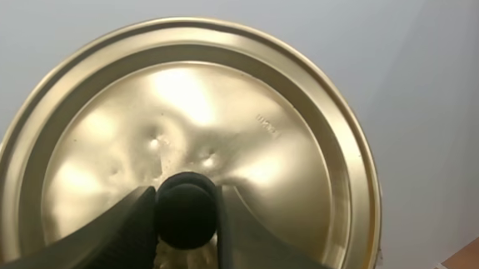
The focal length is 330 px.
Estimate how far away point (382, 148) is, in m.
0.557
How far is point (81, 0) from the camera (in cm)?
38.3
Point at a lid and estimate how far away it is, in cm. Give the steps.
Location: (163, 98)
Endpoints: (5, 136), (371, 158)
Size in the image = √((371 − 5)² + (158 − 136)²) = 367 px
Real size ≈ 15.8 cm
Distance from the camera = focal length × real size / size in the image = 330 × 15.8 / 367 = 14.2 cm
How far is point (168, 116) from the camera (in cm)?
14.6
